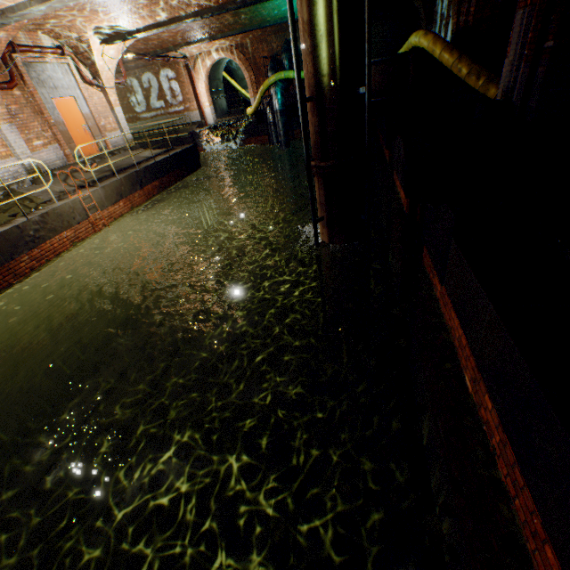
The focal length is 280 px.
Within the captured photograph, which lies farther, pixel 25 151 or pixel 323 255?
pixel 25 151

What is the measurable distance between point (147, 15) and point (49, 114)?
4.95 m

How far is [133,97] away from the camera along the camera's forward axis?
70.5ft

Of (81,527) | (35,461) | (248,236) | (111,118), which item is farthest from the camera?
(248,236)

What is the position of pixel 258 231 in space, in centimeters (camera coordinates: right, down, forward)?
(-162, -332, 1758)

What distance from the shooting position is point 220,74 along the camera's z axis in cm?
2362

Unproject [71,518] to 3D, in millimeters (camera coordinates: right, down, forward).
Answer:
(-4707, 5159, 6289)

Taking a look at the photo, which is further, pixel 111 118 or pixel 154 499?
pixel 111 118

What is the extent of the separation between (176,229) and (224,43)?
13.2m

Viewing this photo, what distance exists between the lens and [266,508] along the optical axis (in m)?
5.96

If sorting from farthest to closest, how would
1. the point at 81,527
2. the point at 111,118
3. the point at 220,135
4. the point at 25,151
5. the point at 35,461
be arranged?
the point at 220,135 > the point at 111,118 > the point at 25,151 > the point at 35,461 > the point at 81,527

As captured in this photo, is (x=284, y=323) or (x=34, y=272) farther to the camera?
(x=284, y=323)

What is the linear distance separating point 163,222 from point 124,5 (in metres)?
7.27

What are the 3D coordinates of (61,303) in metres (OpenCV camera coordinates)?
(-6.69, 0.55, 8.52)

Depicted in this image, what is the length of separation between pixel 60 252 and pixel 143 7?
858 centimetres

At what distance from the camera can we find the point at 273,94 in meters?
15.5

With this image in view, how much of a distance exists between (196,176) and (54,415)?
12578 millimetres

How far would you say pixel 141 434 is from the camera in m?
7.72

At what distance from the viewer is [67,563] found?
570 centimetres

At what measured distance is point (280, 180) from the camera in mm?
19672

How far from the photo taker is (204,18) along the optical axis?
34.4ft

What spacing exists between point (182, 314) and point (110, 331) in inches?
98.7

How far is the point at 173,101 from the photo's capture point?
2111 cm
